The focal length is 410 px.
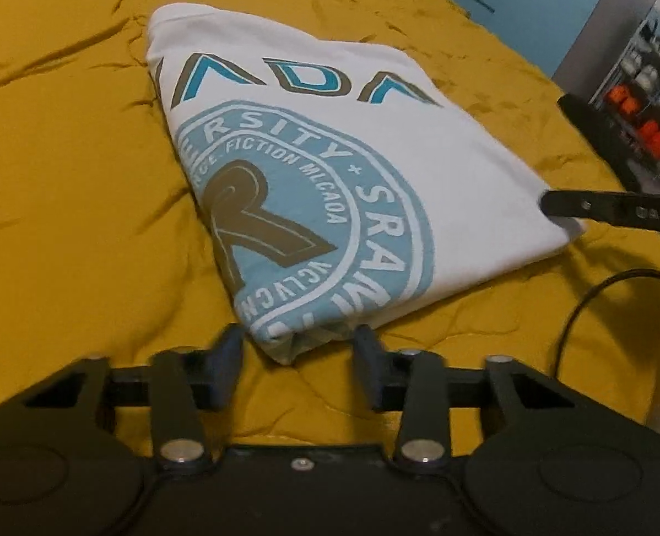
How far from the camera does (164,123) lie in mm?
274

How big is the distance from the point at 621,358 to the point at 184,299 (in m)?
0.30

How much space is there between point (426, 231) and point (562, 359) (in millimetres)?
129

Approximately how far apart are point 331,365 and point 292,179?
3.85 inches

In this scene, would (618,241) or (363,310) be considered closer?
(363,310)

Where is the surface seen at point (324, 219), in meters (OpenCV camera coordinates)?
(-0.003, -0.024, 0.204)

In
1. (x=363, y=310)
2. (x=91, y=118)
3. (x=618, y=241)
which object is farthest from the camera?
(x=618, y=241)

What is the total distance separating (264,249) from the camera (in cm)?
19.0

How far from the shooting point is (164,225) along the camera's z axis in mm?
219

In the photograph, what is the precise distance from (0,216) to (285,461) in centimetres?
22.3

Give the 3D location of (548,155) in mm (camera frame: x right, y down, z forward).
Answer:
(241, -117, 395)

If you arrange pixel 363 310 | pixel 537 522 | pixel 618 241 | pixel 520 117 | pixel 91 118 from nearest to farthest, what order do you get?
pixel 537 522, pixel 363 310, pixel 91 118, pixel 618 241, pixel 520 117

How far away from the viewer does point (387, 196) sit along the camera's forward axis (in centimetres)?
22.8

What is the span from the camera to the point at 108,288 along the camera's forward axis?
0.18 meters

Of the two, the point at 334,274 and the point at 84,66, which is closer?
the point at 334,274

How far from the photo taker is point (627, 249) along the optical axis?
0.33 metres

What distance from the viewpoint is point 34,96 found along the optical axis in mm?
245

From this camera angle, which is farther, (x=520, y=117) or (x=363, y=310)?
(x=520, y=117)

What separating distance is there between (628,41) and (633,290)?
188.0cm

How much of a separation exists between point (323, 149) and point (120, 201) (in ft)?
0.41

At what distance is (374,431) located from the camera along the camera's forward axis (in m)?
0.18

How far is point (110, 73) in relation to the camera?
0.29 metres

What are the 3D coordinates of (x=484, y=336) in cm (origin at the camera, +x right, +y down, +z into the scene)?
(9.0, 4.1, 22.8)
